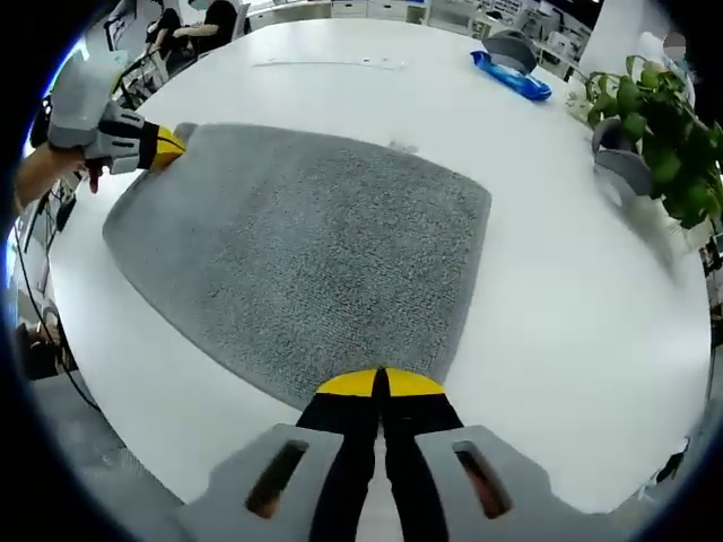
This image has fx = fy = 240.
<question>At what distance from the camera does the spot at pixel (435,186) appear?
A. 51.2 centimeters B. 28.0 centimeters C. 15.3 centimeters</question>
<answer>C</answer>
<question>Next: the spot at pixel (512,84) or the spot at pixel (481,113), which is closer to the camera?
A. the spot at pixel (512,84) B. the spot at pixel (481,113)</question>
<answer>B</answer>
<question>Say the depth of the spot at pixel (327,203).
A. 6.7 centimeters B. 14.6 centimeters C. 31.8 centimeters</question>
<answer>B</answer>
<question>Between the spot at pixel (575,264) and the spot at pixel (380,466), what's closest to the camera?
A. the spot at pixel (380,466) B. the spot at pixel (575,264)</question>
<answer>A</answer>
<question>What's the camera depth reading for the spot at pixel (308,130)?
A. 19.8 centimeters B. 76.2 centimeters C. 38.8 centimeters</question>
<answer>A</answer>
